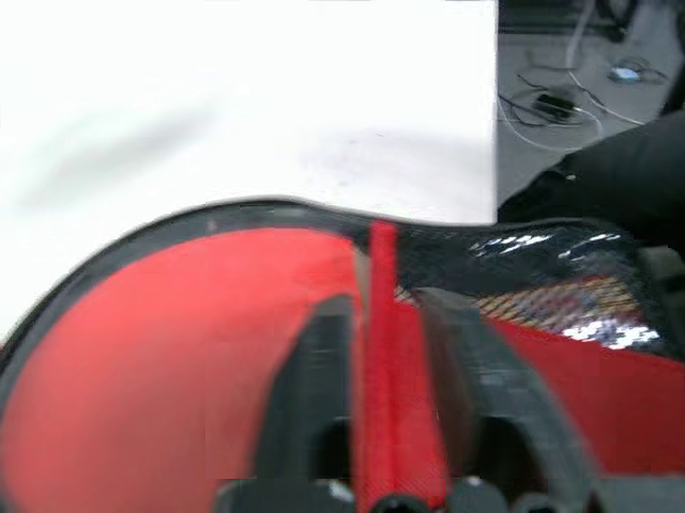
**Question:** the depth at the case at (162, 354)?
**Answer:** About 11.7 cm from the camera.

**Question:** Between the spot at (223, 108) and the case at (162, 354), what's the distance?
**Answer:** Close to 26.9 cm.

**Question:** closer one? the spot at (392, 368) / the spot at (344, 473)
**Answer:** The spot at (344, 473) is nearer the lens.

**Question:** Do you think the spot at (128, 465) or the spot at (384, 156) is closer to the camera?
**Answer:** Closer: the spot at (128, 465)

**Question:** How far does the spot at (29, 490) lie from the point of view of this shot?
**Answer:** Close to 11.2 cm.

